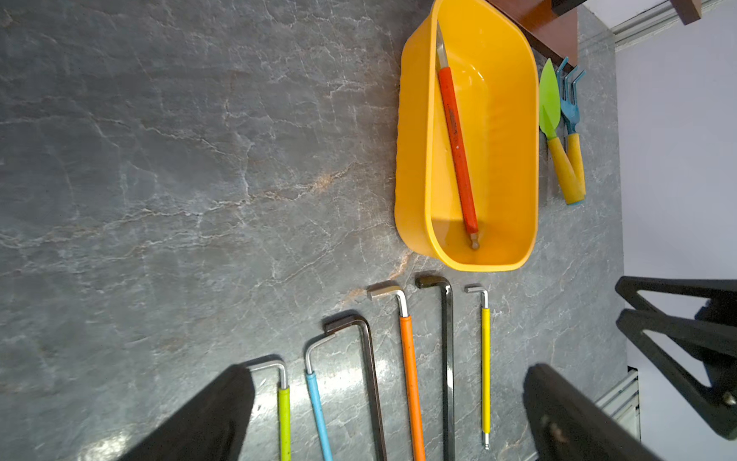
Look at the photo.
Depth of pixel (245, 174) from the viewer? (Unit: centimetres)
roughly 22.0 centimetres

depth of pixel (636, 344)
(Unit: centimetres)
roughly 19.6 centimetres

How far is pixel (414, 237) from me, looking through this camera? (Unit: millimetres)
roughly 254 millimetres

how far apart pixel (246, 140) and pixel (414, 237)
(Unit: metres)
roughly 0.155 metres

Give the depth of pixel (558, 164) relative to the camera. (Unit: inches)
roughly 16.7 inches

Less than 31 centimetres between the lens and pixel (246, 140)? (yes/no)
yes

